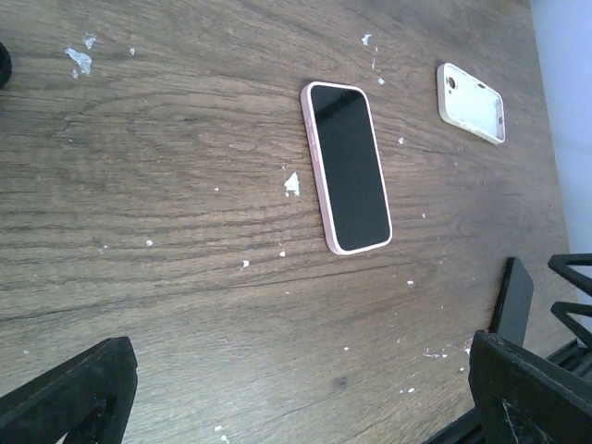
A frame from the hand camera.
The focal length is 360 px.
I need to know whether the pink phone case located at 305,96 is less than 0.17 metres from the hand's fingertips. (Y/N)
N

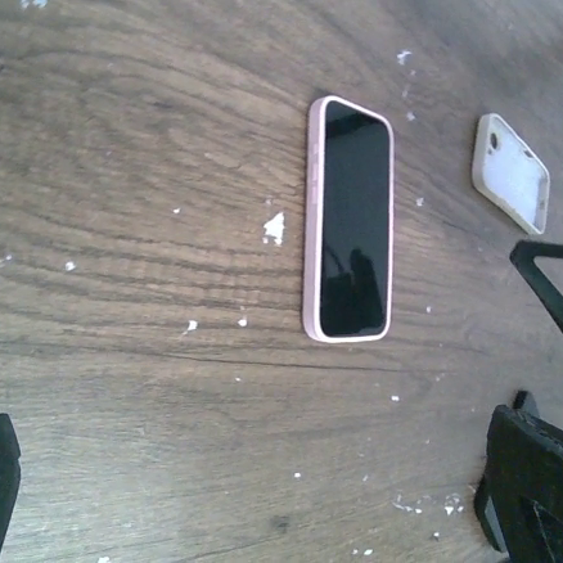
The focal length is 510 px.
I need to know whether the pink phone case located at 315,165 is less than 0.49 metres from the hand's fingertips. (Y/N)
Y

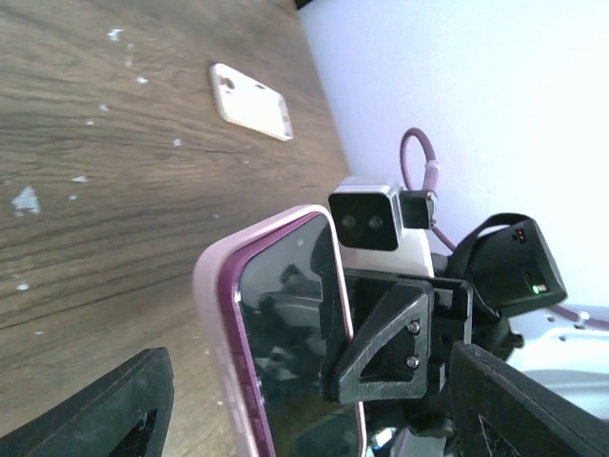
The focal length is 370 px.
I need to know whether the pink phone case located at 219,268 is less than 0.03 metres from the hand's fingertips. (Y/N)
N

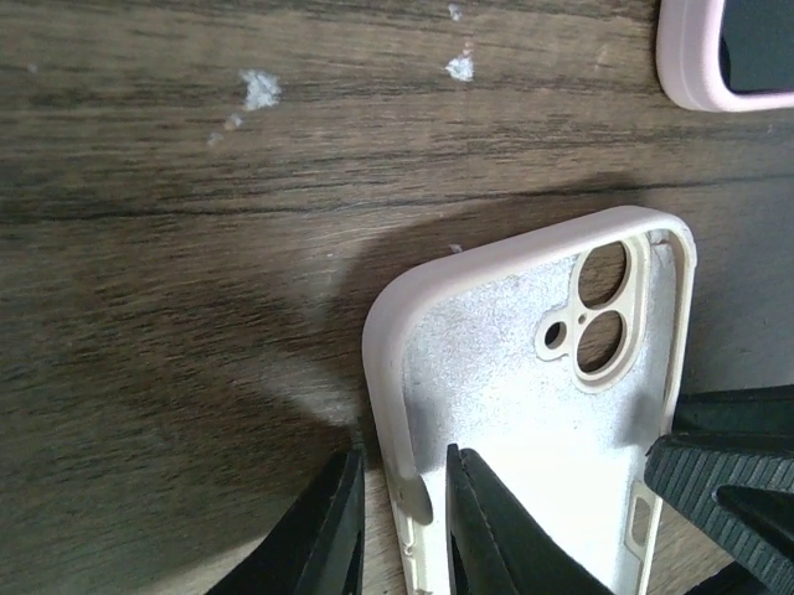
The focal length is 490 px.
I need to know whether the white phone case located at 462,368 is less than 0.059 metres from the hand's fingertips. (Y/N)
Y

